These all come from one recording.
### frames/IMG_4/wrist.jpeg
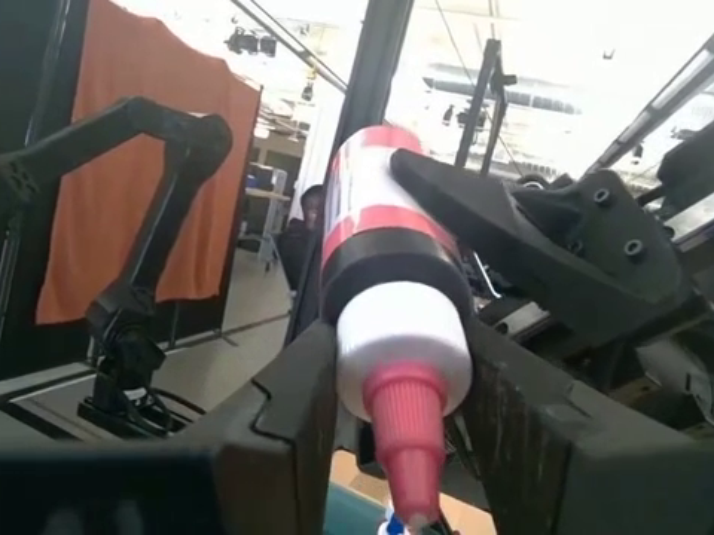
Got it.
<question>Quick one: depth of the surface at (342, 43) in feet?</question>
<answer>13ft.</answer>
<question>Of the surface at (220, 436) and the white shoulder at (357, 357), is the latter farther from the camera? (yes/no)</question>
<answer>Yes.</answer>
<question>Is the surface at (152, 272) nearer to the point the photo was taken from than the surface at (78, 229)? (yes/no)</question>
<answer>Yes.</answer>
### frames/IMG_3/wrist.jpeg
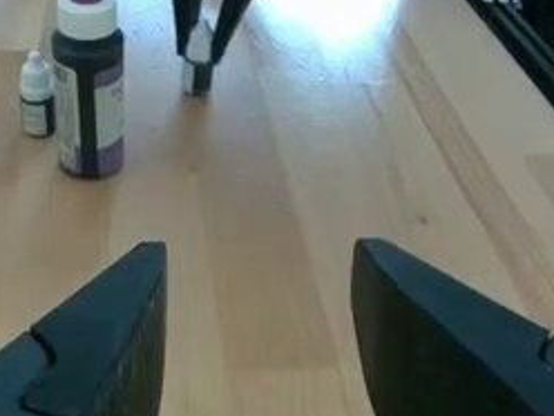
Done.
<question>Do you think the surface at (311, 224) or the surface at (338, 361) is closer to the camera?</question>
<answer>The surface at (338, 361).</answer>
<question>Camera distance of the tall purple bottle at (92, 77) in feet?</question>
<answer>1ft.</answer>
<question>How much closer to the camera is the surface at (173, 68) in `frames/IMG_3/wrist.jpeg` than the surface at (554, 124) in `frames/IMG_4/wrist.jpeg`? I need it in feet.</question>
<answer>12ft.</answer>
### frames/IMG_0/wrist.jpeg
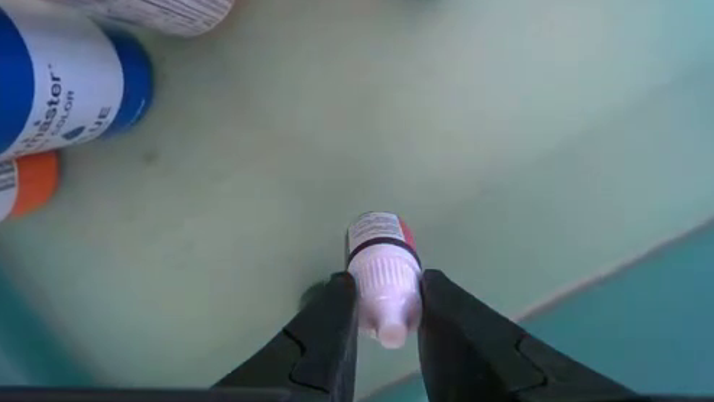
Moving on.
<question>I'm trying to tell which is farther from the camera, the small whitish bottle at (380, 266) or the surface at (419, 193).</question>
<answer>The surface at (419, 193).</answer>
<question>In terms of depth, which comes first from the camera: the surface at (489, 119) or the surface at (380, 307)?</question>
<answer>The surface at (380, 307).</answer>
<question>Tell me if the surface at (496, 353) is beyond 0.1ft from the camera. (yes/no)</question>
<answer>Yes.</answer>
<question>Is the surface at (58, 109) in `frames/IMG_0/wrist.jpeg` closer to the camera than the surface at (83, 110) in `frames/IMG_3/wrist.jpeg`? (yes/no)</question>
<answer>Yes.</answer>
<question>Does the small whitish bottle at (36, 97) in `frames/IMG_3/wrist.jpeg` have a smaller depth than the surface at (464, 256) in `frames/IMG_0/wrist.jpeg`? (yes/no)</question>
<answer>No.</answer>
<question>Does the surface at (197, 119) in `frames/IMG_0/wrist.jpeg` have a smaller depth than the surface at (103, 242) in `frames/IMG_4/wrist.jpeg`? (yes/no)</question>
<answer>Yes.</answer>
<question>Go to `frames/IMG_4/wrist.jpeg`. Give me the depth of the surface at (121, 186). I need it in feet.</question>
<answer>8ft.</answer>
